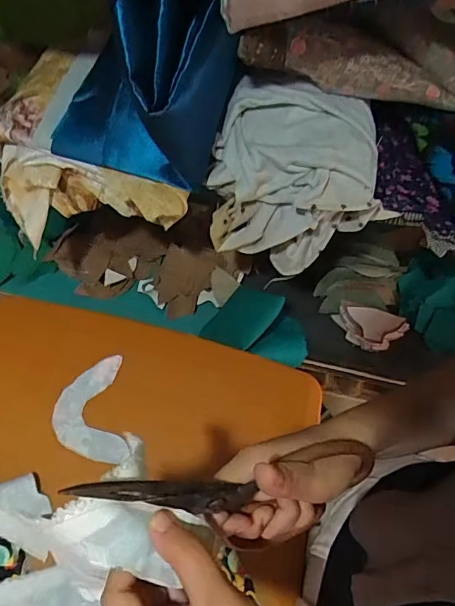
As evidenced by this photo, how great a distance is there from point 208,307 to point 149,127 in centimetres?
37.5

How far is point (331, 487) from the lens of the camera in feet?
0.903

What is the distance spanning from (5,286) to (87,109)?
0.370 meters

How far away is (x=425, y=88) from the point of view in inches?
19.56

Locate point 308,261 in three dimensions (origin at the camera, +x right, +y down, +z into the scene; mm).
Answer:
(99, -51, 575)

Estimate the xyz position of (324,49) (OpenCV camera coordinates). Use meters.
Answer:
(0.098, -0.256, 0.473)

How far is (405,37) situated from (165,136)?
257mm

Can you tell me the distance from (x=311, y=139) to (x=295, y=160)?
0.031 m

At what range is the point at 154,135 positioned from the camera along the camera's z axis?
448mm

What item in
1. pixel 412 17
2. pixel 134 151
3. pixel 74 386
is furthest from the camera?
pixel 74 386

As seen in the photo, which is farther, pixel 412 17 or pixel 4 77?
pixel 4 77

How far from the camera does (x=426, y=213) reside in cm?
52.4

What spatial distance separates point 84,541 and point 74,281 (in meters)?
0.591

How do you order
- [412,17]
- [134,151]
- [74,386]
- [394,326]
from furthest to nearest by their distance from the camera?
[394,326]
[74,386]
[134,151]
[412,17]

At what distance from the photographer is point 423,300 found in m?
0.755

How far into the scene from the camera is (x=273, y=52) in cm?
49.0

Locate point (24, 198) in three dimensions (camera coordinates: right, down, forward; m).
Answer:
(-0.250, -0.129, 0.578)

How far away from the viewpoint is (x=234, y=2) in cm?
37.7

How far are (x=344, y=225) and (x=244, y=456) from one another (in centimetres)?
34.3

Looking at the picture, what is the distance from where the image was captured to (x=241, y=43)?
0.490 m

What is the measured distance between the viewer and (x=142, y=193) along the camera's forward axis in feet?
1.787

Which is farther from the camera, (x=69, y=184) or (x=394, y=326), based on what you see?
(x=394, y=326)

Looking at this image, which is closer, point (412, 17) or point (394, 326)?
point (412, 17)
